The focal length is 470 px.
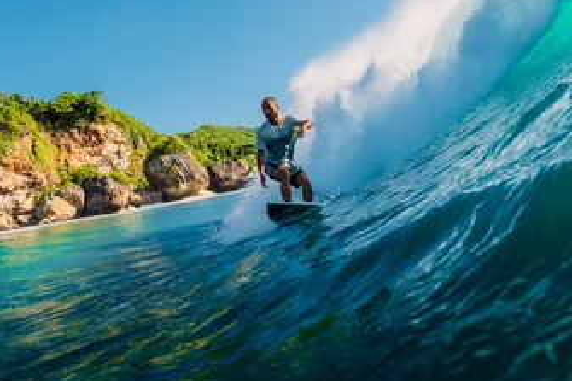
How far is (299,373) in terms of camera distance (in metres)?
2.71

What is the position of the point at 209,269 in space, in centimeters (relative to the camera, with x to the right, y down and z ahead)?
(-116, 115, 702)

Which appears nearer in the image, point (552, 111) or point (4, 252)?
point (552, 111)

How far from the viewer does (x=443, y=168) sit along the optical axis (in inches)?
276

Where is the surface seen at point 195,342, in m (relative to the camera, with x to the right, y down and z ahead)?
(-0.73, 1.18, 3.75)

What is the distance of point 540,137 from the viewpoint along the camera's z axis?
4.76m

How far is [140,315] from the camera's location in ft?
16.4

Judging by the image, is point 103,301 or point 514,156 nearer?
point 514,156

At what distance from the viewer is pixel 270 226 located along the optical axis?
376 inches

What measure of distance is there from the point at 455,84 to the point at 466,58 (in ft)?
2.01

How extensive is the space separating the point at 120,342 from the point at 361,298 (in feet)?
6.99

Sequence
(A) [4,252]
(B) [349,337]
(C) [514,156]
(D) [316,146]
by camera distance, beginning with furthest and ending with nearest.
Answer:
(A) [4,252] > (D) [316,146] > (C) [514,156] > (B) [349,337]

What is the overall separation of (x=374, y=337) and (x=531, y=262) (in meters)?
1.01

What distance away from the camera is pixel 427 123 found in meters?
11.2

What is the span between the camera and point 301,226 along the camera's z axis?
26.9 feet

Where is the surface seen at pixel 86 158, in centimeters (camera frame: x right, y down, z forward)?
(-2695, -439, 6099)

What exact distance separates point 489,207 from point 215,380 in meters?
2.52

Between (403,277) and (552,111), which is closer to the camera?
(403,277)

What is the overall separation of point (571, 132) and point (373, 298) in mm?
2225

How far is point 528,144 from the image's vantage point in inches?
192

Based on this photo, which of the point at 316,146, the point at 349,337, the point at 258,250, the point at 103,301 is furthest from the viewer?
the point at 316,146

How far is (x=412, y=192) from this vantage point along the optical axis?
6730 mm

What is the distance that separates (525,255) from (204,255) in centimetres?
633
